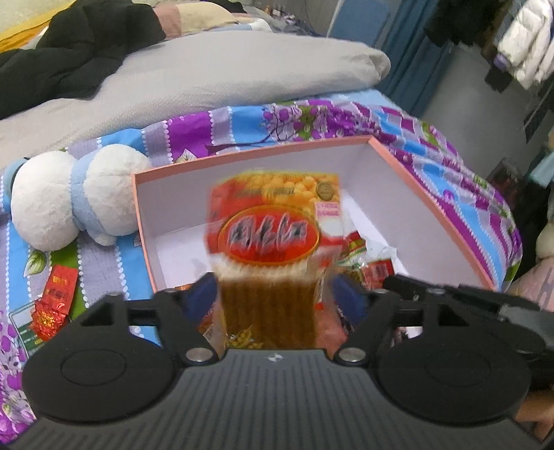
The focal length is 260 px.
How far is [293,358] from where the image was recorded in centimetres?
5.9

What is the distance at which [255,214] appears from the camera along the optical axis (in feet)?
0.501

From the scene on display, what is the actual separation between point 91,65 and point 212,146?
0.402 m

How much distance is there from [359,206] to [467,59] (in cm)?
209.4

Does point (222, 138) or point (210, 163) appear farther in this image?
point (222, 138)

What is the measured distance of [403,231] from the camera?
362mm

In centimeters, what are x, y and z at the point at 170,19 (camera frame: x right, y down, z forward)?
(-39.2, -72.8, 68.6)

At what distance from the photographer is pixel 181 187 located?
0.274 meters

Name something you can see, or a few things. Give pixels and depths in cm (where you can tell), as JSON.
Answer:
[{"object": "small red sachet", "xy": [55, 301]}, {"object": "open pink box", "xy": [432, 215], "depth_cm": 30.7}, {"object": "grey quilt", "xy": [207, 76], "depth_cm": 48.5}]

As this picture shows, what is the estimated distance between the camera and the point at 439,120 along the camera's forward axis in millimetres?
1858

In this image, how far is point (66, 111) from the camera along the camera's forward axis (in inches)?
14.06

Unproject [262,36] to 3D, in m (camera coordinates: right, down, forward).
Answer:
(-0.046, -0.600, 0.707)

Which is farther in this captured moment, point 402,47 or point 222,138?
point 402,47

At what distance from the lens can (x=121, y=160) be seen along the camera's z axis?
25.1 cm

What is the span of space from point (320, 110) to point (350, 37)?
1.366 m

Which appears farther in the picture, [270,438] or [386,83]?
[386,83]

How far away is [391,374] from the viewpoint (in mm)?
49

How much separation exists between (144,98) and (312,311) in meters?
0.465
